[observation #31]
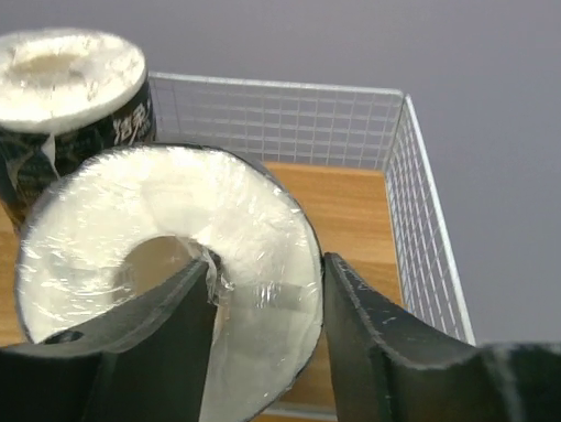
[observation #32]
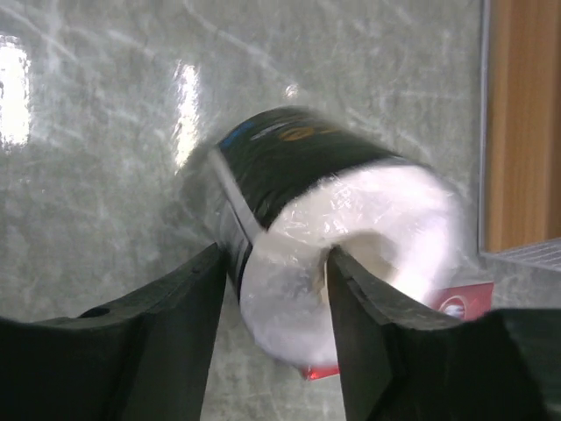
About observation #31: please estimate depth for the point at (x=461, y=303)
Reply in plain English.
It's roughly 0.183m from the lens.

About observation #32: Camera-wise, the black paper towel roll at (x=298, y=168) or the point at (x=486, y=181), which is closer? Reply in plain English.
Should be the black paper towel roll at (x=298, y=168).

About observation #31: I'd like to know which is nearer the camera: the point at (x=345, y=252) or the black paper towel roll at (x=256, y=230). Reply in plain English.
The black paper towel roll at (x=256, y=230) is closer.

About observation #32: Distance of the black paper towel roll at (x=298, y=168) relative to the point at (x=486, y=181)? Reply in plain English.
Somewhere around 0.291m.

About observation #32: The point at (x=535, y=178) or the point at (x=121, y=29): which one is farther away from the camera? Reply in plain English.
The point at (x=535, y=178) is deeper.

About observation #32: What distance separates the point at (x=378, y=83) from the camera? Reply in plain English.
It's about 0.287m away.

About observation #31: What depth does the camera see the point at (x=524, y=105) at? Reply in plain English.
The point at (x=524, y=105) sits about 0.380m away.

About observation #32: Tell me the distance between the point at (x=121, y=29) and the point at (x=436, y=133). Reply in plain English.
0.270m

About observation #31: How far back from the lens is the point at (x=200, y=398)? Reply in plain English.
Close to 0.112m.

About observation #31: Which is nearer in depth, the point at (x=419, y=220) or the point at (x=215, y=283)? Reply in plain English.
The point at (x=215, y=283) is nearer.

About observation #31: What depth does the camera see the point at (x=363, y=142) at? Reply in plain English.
Depth: 0.331m.

